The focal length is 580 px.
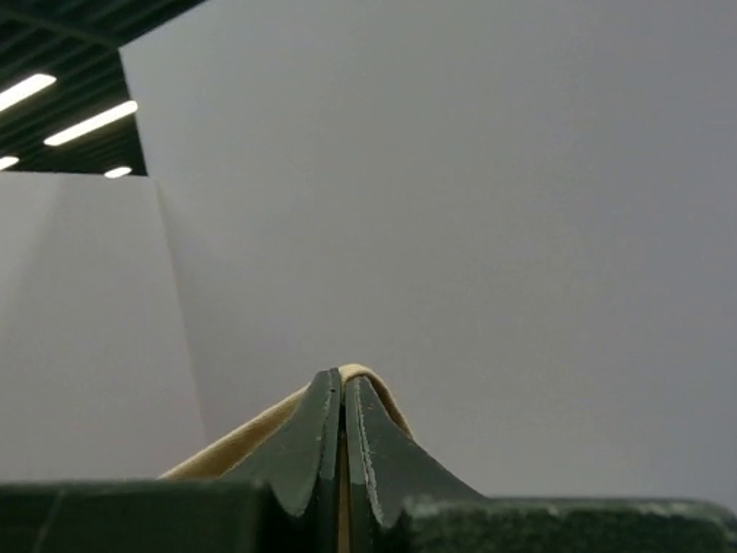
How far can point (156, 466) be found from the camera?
1.111m

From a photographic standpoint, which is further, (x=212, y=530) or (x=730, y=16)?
(x=730, y=16)

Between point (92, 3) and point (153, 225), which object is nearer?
point (153, 225)

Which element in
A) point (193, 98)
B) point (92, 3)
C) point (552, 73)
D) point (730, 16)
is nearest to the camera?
point (730, 16)

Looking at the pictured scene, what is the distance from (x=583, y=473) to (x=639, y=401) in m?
0.141

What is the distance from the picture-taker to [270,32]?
1025mm

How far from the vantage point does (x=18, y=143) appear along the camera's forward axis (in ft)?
10.851

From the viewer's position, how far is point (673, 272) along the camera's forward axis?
2.556ft

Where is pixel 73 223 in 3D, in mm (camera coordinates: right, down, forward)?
(-543, -97, 1042)

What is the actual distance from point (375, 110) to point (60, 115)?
284.9 cm

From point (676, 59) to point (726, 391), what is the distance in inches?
17.23

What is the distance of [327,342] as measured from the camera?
1040mm

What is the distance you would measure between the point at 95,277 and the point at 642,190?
0.930m

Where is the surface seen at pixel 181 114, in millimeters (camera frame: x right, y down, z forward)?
(-370, -319, 1141)

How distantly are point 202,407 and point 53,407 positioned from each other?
32.0 centimetres

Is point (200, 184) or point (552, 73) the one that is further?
point (200, 184)

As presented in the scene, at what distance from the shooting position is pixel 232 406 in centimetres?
116.7

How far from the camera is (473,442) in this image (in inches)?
36.63

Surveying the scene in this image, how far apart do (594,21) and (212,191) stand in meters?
0.715

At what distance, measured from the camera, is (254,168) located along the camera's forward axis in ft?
3.518

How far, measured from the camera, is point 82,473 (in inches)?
38.39

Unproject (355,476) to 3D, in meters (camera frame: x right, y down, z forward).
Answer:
(-0.002, 0.029, 0.080)

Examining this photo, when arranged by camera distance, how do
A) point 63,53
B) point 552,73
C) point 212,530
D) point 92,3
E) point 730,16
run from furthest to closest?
point 63,53, point 92,3, point 552,73, point 730,16, point 212,530
